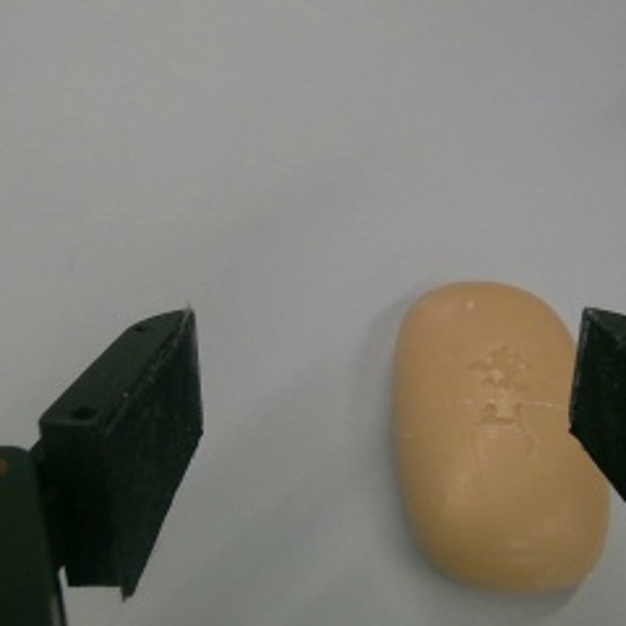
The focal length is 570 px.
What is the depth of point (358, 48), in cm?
28.0
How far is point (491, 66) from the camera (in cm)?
27.3
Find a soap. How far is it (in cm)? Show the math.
Position in the image: (499, 434)
Edges: (459, 282), (528, 592)
Size in pixels = sqrt((528 - 459)**2 + (592 - 282)**2) = 318 px
True size ~ 8.6 cm
Distance = focal length * true size / size in pixels = 570 * 8.6 / 318 = 15.4 cm
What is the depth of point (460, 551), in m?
0.136
